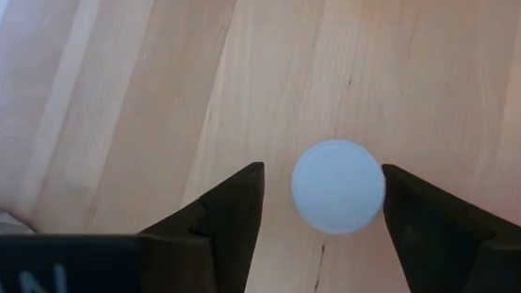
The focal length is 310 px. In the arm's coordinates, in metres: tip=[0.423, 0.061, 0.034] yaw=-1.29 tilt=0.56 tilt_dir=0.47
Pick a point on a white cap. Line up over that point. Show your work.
White cap: pixel (337, 183)
Where the gripper would land: (323, 180)
Gap right in the picture ~ 0.005 m
Gap up in the picture ~ -0.001 m
Picture right, in the arm's axes = (cos(yaw), sin(yaw)) = (cos(-1.29), sin(-1.29)) = (0.277, -0.961)
Picture up, in the arm's axes = (-sin(yaw), cos(yaw)) = (0.961, 0.277)
Move = gap right * picture right + gap up * picture up = 0.005 * (0.277, -0.961) + (-0.001) * (0.961, 0.277) = (0.000, -0.005) m
Goal = tip + move = (0.423, 0.061) + (0.000, -0.005) = (0.423, 0.056) m
Length of the move = sqrt(0.000**2 + (-0.005)**2) = 0.005 m
Lined up already (within 0.02 m)? 0.005 < 0.02, so yes
